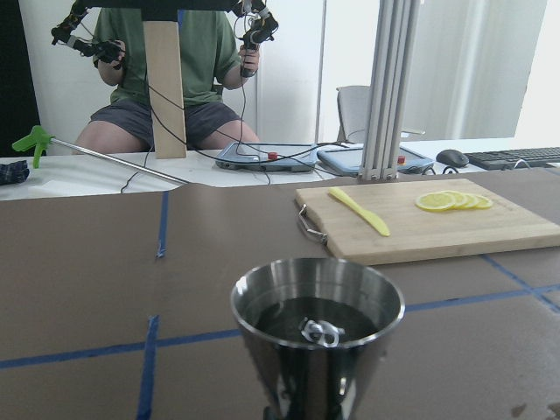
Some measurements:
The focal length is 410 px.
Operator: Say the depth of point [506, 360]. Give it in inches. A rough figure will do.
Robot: around 14 in
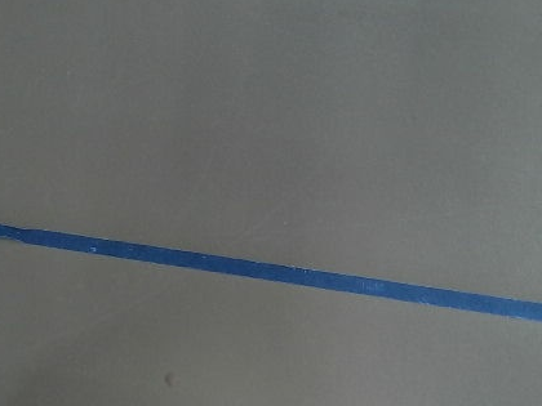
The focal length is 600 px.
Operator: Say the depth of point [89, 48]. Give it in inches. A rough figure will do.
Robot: around 14 in
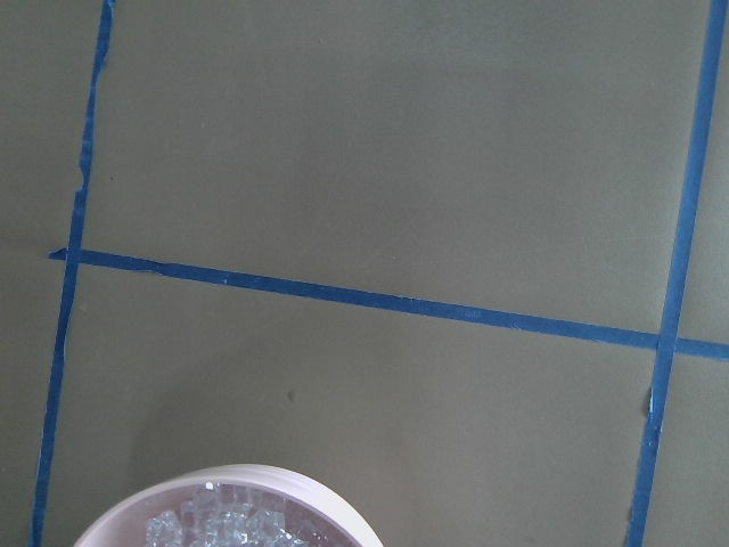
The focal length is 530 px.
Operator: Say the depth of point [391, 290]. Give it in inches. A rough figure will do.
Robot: around 14 in
